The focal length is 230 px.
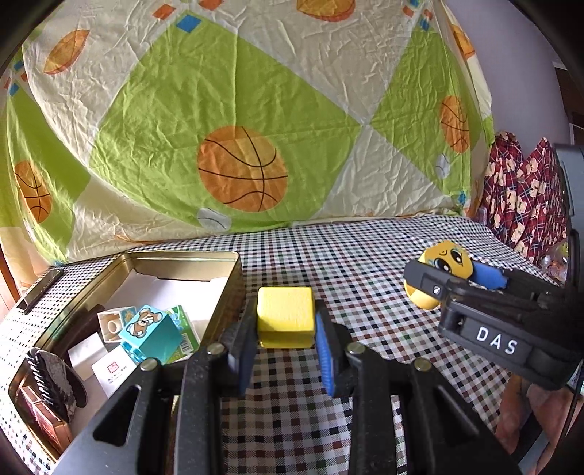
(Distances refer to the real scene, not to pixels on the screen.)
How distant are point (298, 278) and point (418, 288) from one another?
183mm

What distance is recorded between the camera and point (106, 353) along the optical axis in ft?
0.48

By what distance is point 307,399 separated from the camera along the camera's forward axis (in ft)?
0.47

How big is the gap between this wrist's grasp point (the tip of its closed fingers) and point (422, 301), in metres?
0.10

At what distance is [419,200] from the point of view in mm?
457

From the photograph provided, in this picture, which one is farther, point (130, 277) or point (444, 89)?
point (444, 89)

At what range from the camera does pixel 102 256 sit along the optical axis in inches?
14.68

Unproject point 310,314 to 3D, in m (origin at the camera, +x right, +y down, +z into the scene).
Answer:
(0.012, 0.031, 0.103)

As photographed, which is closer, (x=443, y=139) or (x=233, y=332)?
(x=233, y=332)

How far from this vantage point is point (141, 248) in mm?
396

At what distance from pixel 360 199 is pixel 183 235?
0.37 meters

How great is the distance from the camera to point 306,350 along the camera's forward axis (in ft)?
0.62

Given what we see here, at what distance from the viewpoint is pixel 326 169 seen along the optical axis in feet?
1.27

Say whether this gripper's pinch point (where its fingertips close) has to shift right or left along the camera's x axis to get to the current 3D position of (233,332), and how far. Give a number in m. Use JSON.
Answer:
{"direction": "left", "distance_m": 0.022}

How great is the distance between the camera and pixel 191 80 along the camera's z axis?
0.26m

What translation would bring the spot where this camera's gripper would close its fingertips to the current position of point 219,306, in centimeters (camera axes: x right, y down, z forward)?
(-5.6, 1.3, 4.8)

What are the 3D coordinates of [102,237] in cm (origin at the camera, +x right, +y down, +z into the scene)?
(-38.7, -2.6, 35.3)

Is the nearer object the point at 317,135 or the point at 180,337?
the point at 180,337

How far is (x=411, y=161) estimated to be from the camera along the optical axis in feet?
1.35

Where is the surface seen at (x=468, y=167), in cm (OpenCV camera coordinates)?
(50.1, -22.5, 42.7)

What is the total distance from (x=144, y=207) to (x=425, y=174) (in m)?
0.61

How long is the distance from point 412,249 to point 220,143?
0.38 m

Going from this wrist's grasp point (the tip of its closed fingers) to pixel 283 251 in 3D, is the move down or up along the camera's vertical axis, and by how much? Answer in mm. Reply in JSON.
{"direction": "up", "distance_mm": 32}

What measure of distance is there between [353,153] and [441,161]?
264 mm

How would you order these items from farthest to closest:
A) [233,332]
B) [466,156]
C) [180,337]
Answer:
[466,156]
[180,337]
[233,332]

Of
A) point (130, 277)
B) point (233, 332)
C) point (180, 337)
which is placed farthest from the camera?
point (130, 277)

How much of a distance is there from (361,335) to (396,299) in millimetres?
76
